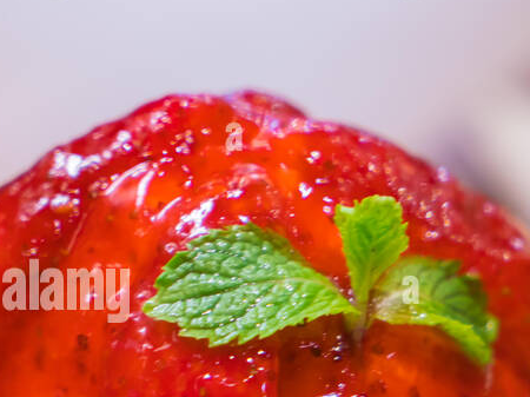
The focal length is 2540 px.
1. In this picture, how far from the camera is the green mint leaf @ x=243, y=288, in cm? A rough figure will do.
It's about 36 centimeters away.
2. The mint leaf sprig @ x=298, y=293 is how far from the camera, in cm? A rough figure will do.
Roughly 36 centimeters from the viewpoint.
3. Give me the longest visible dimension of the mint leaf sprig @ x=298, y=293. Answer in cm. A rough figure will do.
5 centimeters or so.
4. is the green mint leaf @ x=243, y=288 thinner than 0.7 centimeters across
No
